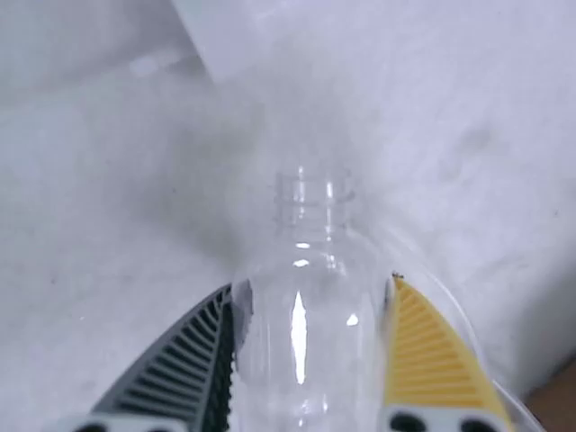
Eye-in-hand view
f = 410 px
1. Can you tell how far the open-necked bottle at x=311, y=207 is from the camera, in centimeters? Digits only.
13.2
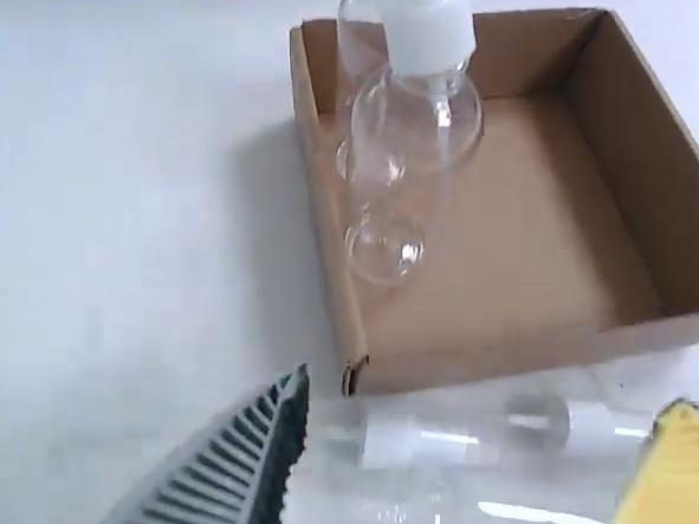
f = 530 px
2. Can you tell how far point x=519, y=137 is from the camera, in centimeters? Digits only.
26.4
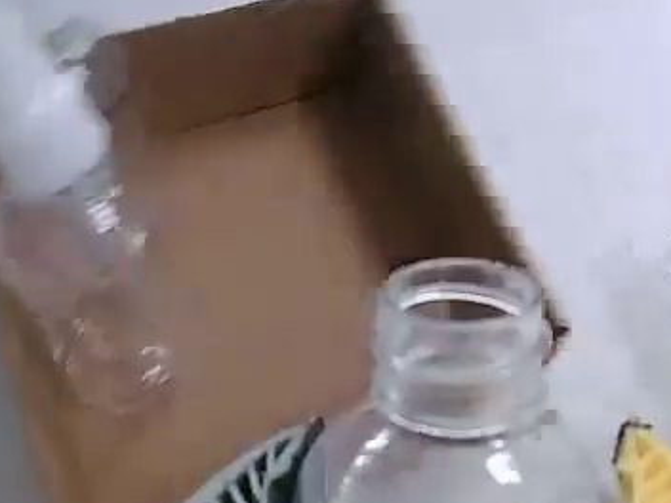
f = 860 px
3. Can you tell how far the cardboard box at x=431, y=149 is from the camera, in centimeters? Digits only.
31.9
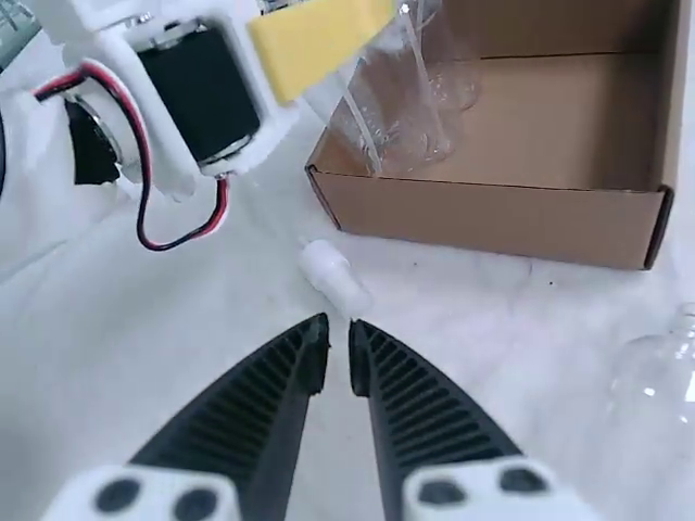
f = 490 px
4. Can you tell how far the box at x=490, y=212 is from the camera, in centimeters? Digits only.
21.2
